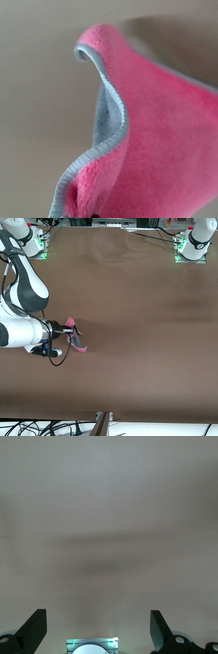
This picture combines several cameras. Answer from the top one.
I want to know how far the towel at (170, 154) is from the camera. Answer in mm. approximately 246mm
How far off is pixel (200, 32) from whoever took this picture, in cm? approximately 30.8cm
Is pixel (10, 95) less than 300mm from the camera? nope
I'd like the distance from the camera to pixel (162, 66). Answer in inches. approximately 13.0in
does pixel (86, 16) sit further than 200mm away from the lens yep
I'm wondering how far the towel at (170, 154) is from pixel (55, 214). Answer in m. approximately 0.123m
